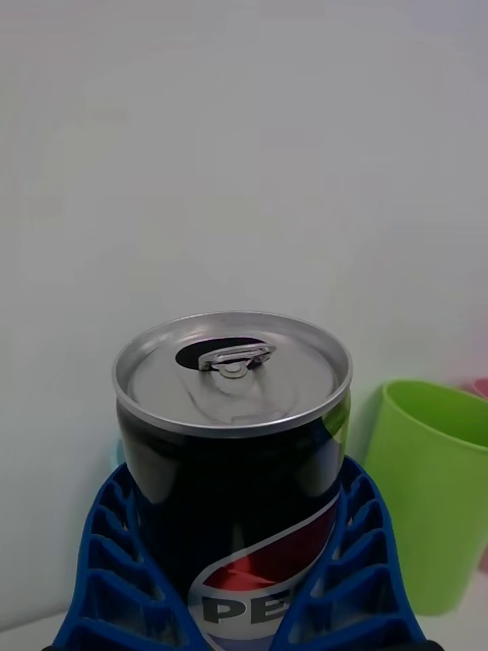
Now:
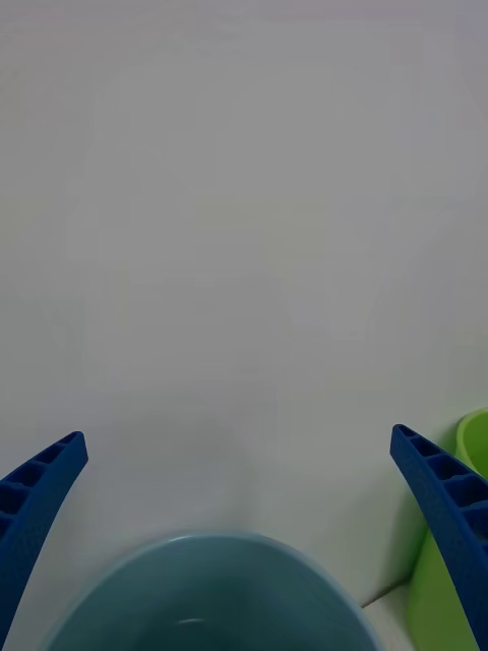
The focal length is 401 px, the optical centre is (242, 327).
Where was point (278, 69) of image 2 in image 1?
[288, 139]
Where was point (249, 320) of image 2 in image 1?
[258, 271]
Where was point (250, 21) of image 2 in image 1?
[278, 116]
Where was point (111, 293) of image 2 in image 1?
[191, 236]
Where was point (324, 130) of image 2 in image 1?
[309, 173]
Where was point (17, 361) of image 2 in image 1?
[139, 263]
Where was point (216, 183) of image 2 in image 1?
[251, 189]
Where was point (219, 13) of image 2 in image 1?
[264, 111]
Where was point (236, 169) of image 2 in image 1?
[262, 184]
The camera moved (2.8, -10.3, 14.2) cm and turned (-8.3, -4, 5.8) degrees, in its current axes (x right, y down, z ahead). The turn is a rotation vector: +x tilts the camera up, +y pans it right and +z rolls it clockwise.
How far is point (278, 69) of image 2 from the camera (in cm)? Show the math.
Same point in image 1: (288, 139)
Lens distortion: small
With the camera's turn undone = (288, 139) rotated by (8.3, 4, -5.8) degrees = (298, 55)
Disparity in x = 298 - 278 = 20 px
Pixels from centre = 298 - 242 = 56 px
Depth = (focal length * move right - pixels from centre * move ahead) / disparity = (401 * 2.8 - 56 * 14.2) / 20 = (1122.8 - 795.2) / 20 = 327.6 / 20 = 16.4 cm
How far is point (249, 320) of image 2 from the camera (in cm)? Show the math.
Same point in image 1: (258, 271)
Lens distortion: small
With the camera's turn undone = (258, 271) rotated by (8.3, 4, -5.8) degrees = (278, 207)
Disparity in y = 207 - 320 = -113 px
Pixels from centre = 207 - 327 = -120 px
Depth = (focal length * move down - pixels from centre * move ahead) / disparity = (401 * (-10.3) - (-120) * 14.2) / (-113) = (-4130.3 - (-1704)) / (-113) = -2426.3 / (-113) = 21.5 cm
